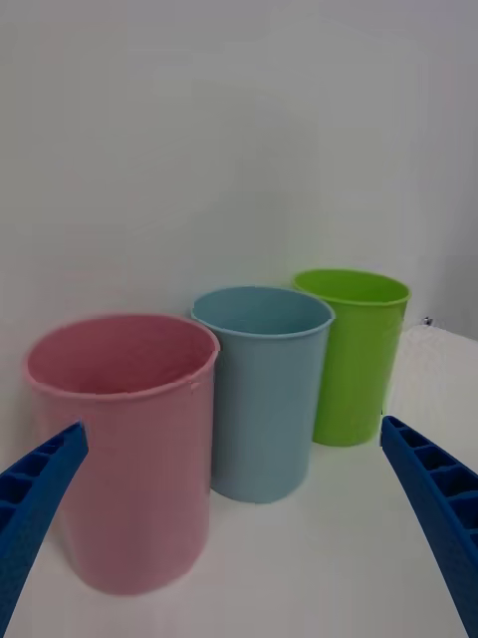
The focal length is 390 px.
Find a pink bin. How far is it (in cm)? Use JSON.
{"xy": [125, 448], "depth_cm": 29.8}
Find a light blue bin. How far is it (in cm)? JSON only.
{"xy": [264, 389], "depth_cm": 40.7}
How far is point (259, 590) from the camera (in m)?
0.374
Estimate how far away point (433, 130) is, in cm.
75.2
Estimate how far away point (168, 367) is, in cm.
43.3
